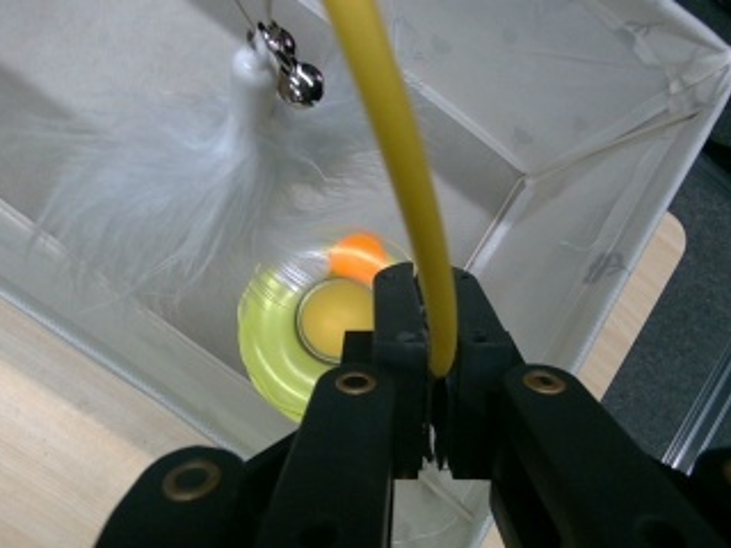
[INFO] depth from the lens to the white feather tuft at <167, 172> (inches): 14
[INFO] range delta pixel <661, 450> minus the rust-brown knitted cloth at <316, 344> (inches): Not visible
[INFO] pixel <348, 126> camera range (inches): 15
